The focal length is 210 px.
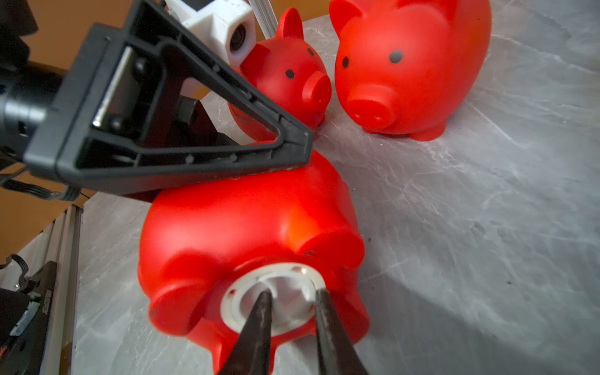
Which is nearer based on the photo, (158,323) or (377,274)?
(158,323)

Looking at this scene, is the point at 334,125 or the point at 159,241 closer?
the point at 159,241

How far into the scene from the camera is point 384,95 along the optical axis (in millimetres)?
141

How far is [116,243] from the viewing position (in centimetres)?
30.4

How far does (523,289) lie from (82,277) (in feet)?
1.468

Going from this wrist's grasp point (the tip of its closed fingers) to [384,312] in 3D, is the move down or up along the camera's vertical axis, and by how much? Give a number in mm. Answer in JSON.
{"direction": "down", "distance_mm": 19}

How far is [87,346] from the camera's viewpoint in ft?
0.678

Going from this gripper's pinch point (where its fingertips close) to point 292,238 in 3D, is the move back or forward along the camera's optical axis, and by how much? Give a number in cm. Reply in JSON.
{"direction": "back", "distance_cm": 2.3}

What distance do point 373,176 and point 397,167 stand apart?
0.066ft

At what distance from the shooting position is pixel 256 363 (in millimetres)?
61

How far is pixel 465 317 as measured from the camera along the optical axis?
0.106 m

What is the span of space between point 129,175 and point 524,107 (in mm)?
252

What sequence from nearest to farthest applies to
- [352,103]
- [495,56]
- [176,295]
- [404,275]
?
1. [176,295]
2. [404,275]
3. [352,103]
4. [495,56]

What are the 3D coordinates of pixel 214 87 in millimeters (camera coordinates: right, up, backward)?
(-32, 36, -86)

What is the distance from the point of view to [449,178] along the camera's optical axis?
153 mm

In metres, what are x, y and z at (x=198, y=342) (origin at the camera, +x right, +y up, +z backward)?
(-0.044, -0.069, -0.098)

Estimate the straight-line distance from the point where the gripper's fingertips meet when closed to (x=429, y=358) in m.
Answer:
0.073

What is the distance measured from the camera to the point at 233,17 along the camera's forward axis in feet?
0.444

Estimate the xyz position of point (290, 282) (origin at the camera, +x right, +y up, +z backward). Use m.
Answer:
(-0.001, -0.038, -0.085)

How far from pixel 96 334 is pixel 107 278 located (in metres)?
0.068

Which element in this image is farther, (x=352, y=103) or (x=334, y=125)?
(x=334, y=125)

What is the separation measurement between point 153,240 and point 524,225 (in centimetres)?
18.7

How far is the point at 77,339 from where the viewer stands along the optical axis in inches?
8.64

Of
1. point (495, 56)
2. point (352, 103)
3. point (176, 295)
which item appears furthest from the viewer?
point (495, 56)

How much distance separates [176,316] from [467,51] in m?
0.196

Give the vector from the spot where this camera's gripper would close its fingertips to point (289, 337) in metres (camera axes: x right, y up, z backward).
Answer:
(-0.003, -0.018, -0.005)

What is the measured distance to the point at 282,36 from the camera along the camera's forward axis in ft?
0.638
